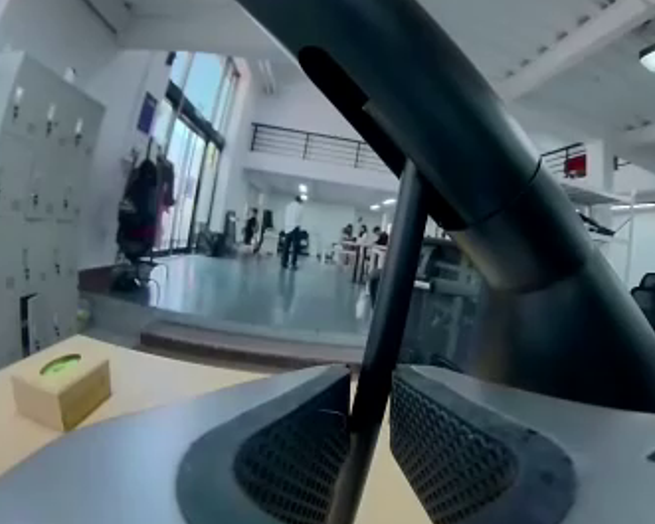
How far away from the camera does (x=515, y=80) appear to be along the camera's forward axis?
209.4cm

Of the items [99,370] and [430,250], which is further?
[430,250]

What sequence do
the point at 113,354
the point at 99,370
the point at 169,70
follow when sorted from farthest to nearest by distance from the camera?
the point at 169,70
the point at 113,354
the point at 99,370

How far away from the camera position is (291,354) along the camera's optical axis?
2.284m

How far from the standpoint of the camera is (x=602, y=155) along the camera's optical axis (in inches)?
93.66

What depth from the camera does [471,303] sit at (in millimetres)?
818

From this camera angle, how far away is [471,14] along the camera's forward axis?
60.06 inches

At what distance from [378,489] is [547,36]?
275.3 centimetres

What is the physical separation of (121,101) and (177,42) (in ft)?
2.902

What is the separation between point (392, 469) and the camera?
45.9 cm

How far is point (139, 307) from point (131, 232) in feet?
2.225

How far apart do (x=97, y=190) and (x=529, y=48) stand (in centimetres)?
403.7

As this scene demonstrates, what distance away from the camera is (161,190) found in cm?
268.8

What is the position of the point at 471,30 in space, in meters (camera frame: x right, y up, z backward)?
(1.071, 1.751, -1.696)

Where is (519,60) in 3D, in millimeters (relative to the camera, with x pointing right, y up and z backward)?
(1615, 1700, -1873)

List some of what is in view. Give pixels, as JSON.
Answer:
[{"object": "thin stem", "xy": [386, 295]}]

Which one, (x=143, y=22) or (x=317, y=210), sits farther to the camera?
(x=317, y=210)

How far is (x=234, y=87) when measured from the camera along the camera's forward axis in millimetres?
4420
